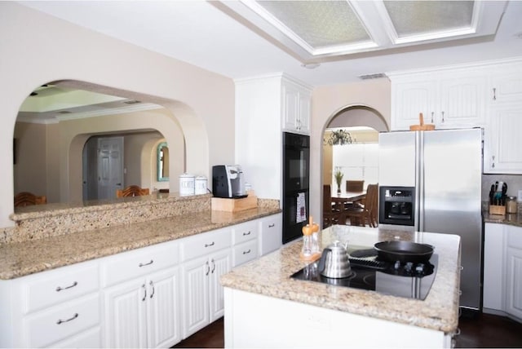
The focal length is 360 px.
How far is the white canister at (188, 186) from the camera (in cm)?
351.8
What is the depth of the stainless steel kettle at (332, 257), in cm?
148.6
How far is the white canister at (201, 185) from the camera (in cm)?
360.4
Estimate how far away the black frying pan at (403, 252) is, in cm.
171.3
